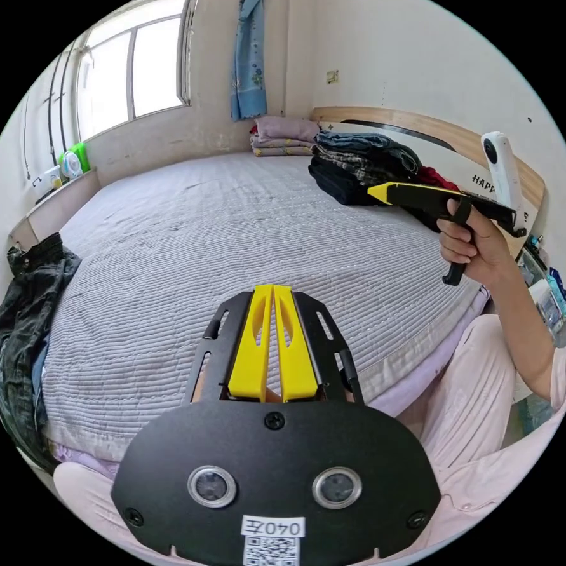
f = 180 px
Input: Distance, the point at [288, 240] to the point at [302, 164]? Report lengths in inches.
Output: Close to 49.0 in.
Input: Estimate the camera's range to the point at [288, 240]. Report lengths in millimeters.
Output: Maybe 523 mm.
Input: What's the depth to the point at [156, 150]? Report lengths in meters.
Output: 1.475 m from the camera.
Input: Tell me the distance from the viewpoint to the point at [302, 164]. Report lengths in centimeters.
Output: The camera is 135.7 cm from the point at [302, 164].
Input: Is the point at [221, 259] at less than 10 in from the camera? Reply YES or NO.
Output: NO.
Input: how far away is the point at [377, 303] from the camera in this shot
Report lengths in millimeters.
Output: It's 369 mm away.
